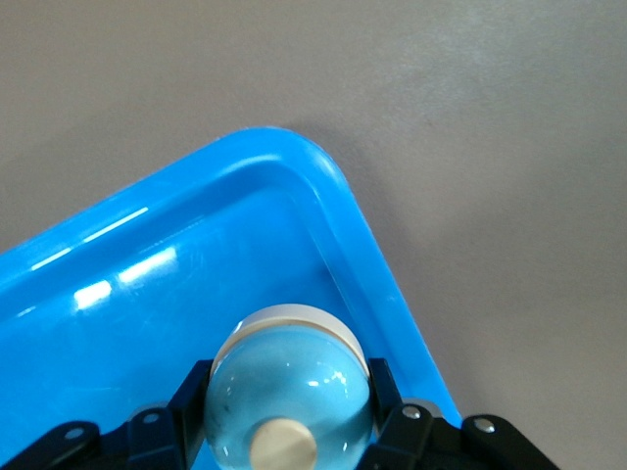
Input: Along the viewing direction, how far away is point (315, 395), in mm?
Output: 117 mm
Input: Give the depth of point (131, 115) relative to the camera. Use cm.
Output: 18.2 cm
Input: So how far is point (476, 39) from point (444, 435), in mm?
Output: 167 mm
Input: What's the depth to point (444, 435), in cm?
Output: 10.8 cm
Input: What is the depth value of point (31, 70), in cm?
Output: 18.0 cm
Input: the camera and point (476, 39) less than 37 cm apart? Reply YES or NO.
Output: YES
